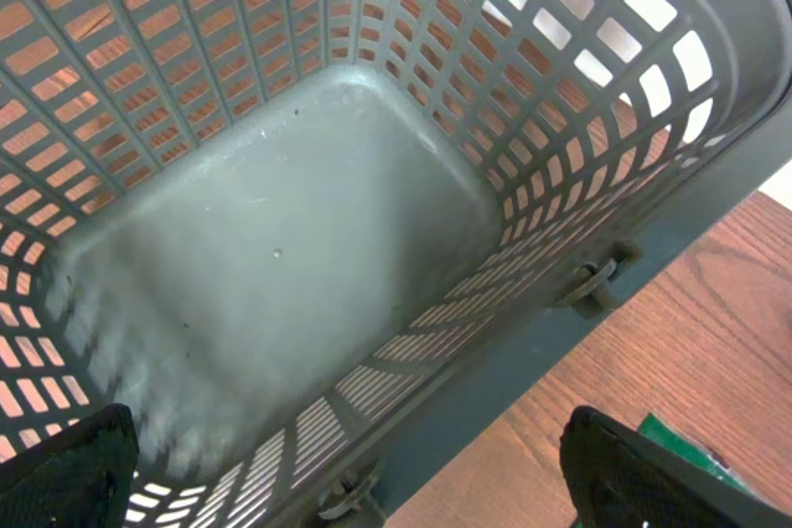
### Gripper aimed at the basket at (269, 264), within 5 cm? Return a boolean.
False

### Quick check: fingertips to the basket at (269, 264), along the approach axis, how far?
The remaining forward travel before the fingers are even with the basket at (269, 264) is 28.8 cm.

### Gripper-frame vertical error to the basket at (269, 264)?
The gripper's vertical error to the basket at (269, 264), expressed in its own frame, is 10.3 cm down.

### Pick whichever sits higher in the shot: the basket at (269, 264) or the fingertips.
The basket at (269, 264) is higher in the shot.

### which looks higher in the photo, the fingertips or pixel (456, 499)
In the photo, the fingertips appear higher than pixel (456, 499).

